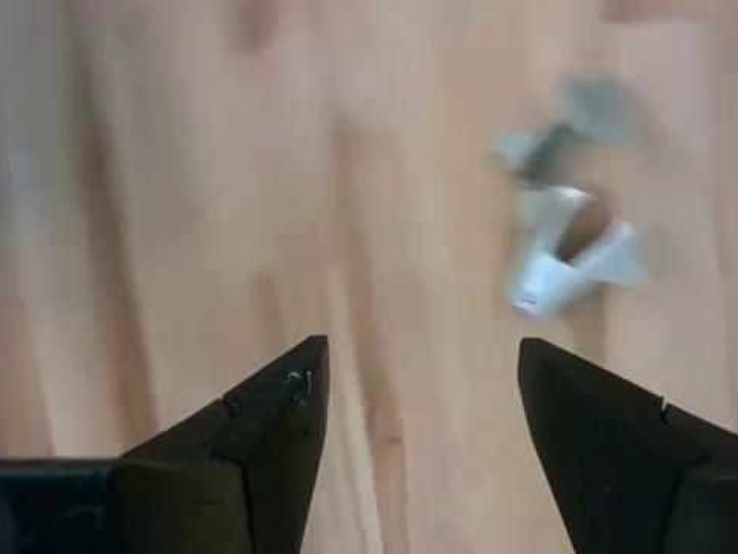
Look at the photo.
Query: Can you tell how far the spot at 291,130 is from the camera?
Result: Approximately 212 mm.
Query: Find the distance between the spot at 274,202 and the camera.
Result: Approximately 213 mm.
Query: So how far away from us is the spot at 672,250 in this picture?
Result: Approximately 231 mm.
